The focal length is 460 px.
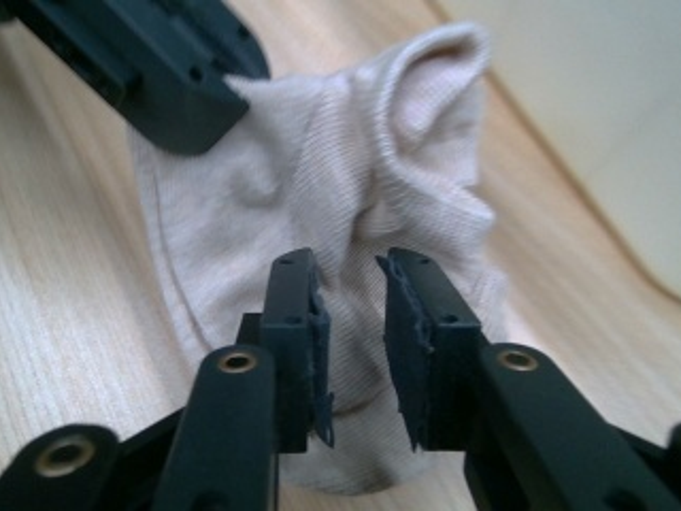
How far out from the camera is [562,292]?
14.3 cm

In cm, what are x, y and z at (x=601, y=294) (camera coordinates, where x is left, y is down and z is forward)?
(-7.9, 1.2, 14.5)

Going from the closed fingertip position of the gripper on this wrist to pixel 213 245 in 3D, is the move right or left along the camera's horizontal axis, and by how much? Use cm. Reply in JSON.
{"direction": "left", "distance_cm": 3.0}

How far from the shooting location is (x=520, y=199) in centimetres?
15.6

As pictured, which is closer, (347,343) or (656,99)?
(347,343)

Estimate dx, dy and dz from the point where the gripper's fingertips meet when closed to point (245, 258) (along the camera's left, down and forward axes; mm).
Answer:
(22, -6, -14)

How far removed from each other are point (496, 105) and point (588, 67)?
0.04 metres

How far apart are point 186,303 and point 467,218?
0.06 meters

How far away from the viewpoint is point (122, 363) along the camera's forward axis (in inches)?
4.73

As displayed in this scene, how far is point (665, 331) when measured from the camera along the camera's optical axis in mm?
142

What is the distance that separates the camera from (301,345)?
0.07 metres

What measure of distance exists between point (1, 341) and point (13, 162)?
0.06 metres

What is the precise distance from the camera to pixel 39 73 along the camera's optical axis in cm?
15.9

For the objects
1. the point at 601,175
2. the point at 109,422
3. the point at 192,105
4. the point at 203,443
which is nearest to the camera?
the point at 203,443

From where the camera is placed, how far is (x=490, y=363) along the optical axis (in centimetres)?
6.5

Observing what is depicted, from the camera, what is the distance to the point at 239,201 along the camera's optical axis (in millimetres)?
97

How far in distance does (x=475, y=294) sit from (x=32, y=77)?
0.546ft

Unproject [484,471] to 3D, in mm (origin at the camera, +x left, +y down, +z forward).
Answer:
(-20, 30, 66)

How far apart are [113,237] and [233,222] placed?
0.06m

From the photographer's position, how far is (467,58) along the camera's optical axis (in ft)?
0.29

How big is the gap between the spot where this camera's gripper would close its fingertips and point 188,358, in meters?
0.05

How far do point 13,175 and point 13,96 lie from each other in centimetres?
3.4

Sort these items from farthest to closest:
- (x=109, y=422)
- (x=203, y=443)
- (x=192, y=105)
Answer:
(x=109, y=422) > (x=192, y=105) > (x=203, y=443)

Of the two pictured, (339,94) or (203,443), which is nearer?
(203,443)

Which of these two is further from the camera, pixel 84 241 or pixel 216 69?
pixel 84 241

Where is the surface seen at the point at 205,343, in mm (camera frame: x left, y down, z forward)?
(31, 20, 103)

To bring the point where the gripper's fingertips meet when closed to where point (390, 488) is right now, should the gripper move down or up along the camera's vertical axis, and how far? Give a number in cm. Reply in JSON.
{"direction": "down", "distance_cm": 4.4}
